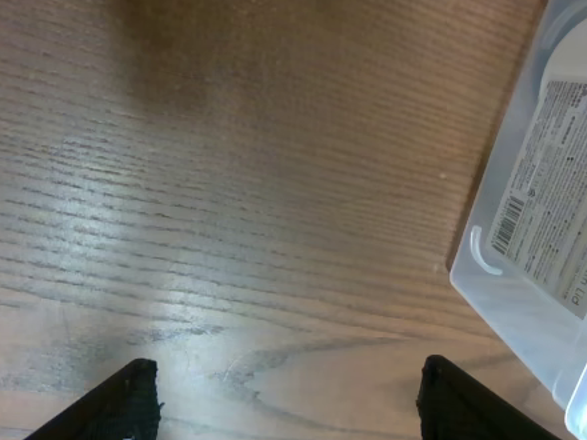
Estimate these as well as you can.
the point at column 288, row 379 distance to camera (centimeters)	24.4
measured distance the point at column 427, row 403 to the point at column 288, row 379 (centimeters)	16.5
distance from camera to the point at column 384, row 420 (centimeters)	28.2
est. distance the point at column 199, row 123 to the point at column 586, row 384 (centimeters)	16.4
